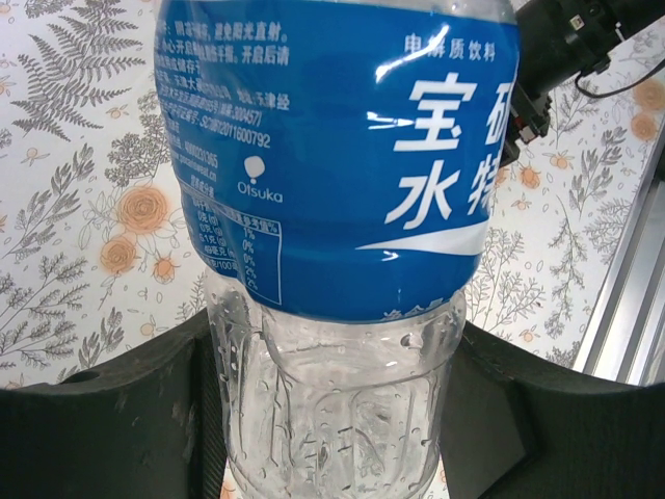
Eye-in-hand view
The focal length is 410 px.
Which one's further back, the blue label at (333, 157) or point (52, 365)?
Point (52, 365)
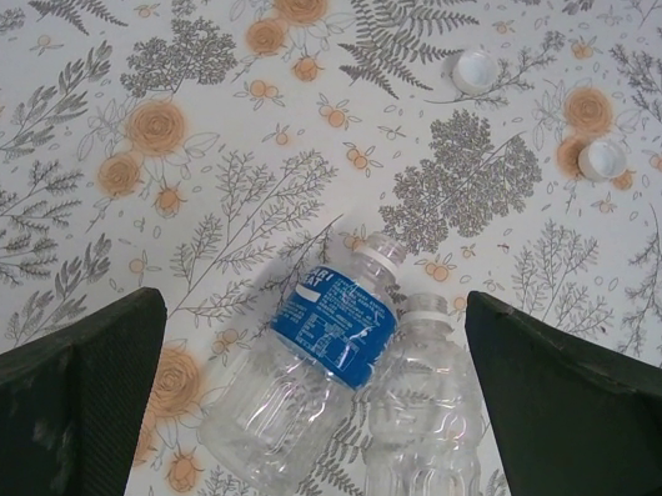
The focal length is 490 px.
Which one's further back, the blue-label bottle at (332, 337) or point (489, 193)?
Point (489, 193)
